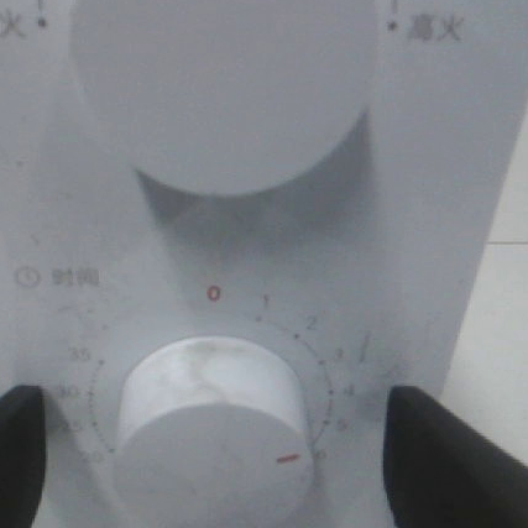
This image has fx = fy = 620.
the knob seen at (x=223, y=93) depth (from camera):
7.8 centimetres
the knob seen at (x=223, y=93) alignment move from the gripper axis:
right by 0.0 centimetres; up by 6.5 centimetres
